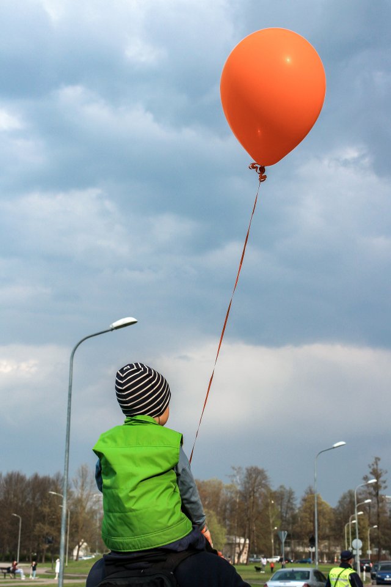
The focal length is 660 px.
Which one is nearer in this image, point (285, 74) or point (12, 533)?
point (285, 74)

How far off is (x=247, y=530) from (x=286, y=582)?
61764mm

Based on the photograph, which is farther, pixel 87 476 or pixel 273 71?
pixel 87 476

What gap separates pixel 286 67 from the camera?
4.72 meters

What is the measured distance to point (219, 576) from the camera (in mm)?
2104

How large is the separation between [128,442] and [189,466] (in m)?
0.23

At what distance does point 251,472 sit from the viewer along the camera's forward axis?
70.6 meters

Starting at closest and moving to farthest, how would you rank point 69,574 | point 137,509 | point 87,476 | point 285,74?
1. point 137,509
2. point 285,74
3. point 69,574
4. point 87,476

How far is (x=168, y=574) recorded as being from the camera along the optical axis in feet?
6.87

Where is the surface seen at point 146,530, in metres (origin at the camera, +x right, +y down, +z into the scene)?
(-0.16, 0.77, 2.16)

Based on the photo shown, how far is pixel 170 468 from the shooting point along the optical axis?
2.23m

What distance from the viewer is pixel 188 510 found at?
7.54 feet

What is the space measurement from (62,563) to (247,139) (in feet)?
43.9

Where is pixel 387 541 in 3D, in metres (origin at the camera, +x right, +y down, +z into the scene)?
(22.75, 29.33, 78.19)

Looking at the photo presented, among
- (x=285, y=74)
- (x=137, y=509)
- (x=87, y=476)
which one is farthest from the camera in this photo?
(x=87, y=476)

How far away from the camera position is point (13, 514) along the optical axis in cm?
7219

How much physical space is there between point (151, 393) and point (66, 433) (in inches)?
637

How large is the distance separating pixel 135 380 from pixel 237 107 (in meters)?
3.27

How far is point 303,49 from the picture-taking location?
16.2 ft

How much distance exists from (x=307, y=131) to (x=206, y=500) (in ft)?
251

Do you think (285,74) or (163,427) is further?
(285,74)

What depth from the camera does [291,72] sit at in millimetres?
4762

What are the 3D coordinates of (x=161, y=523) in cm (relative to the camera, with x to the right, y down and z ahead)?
(-11, 75, 216)
